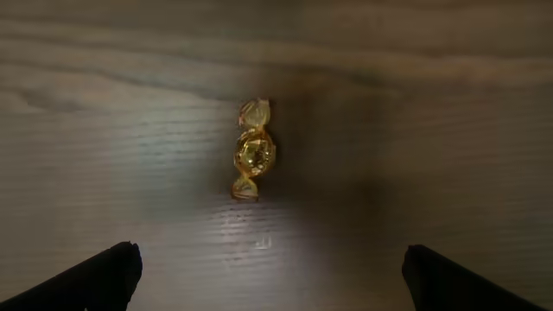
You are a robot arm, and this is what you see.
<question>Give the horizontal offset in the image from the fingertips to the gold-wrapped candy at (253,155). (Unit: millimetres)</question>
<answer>left by 13 mm</answer>
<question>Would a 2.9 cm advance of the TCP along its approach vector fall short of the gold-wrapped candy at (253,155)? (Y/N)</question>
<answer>Y</answer>
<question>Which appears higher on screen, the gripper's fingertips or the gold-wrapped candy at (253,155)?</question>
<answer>the gold-wrapped candy at (253,155)</answer>
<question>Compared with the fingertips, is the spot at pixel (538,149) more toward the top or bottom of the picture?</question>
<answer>top</answer>
